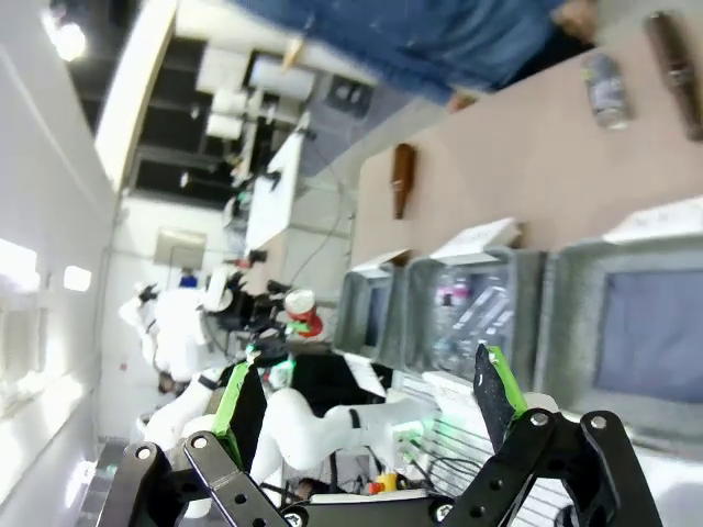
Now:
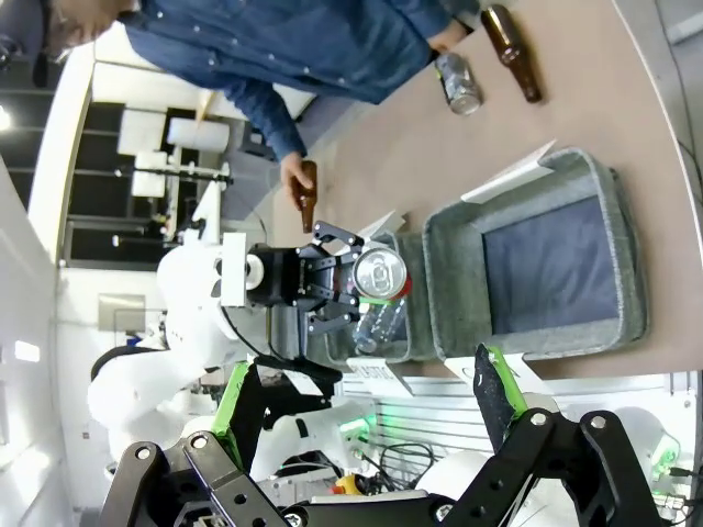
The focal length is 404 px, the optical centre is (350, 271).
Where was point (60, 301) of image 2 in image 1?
[118, 231]
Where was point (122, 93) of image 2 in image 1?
[206, 31]
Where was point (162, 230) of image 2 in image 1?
[232, 172]
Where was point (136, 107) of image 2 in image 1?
[220, 45]
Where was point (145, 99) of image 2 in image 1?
[230, 39]
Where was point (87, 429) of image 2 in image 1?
[126, 361]
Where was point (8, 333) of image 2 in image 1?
[59, 258]
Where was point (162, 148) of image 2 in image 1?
[242, 90]
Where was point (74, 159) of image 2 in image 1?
[149, 91]
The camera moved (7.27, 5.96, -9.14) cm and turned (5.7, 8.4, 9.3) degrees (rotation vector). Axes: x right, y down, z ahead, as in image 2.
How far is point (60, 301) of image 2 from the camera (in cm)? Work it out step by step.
Match in image 1: (118, 231)
Lens distortion: too large to triangulate
Estimated depth ≈ 460.7 cm
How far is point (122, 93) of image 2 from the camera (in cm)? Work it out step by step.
Match in image 1: (206, 31)
Lens distortion: too large to triangulate
Estimated depth ≈ 446.4 cm
